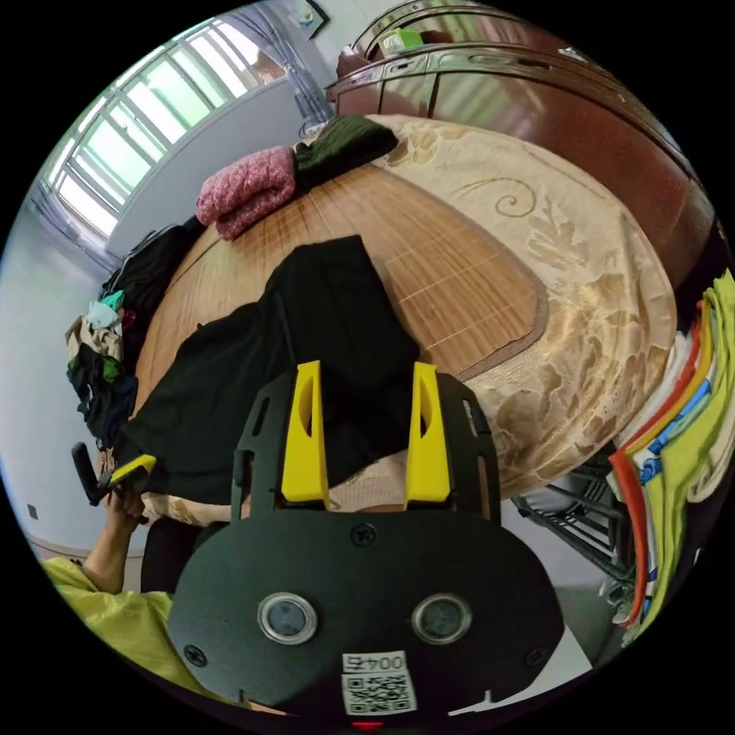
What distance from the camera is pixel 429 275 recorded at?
9.26 inches

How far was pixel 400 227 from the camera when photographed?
0.282 metres

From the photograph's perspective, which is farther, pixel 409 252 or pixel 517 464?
pixel 409 252

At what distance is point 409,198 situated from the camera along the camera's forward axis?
30.1cm

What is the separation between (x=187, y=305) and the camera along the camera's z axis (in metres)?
0.463

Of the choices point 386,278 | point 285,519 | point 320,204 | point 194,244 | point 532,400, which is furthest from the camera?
point 194,244

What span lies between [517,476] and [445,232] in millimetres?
325

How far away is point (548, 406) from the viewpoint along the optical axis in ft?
0.520

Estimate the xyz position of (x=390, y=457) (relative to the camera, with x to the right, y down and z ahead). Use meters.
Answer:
(0.026, 0.080, 0.193)

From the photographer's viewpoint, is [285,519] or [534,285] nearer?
[285,519]

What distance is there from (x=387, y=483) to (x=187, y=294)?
734 millimetres

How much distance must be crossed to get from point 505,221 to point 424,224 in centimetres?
11.9

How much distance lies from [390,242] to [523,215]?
0.199 meters

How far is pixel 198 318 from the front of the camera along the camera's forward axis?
0.411 m

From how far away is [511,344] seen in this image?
17.6 cm

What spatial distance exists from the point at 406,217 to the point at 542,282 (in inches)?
8.89

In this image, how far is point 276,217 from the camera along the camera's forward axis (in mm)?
452

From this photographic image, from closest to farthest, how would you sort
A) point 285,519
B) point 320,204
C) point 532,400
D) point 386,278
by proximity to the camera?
1. point 285,519
2. point 532,400
3. point 386,278
4. point 320,204

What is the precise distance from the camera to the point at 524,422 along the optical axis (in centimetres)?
16.6

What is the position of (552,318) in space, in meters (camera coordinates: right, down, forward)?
(0.195, -0.057, 0.165)

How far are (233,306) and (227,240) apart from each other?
1.044 feet

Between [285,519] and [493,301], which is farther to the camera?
[493,301]

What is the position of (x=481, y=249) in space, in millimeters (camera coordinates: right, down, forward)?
(149, -155, 218)
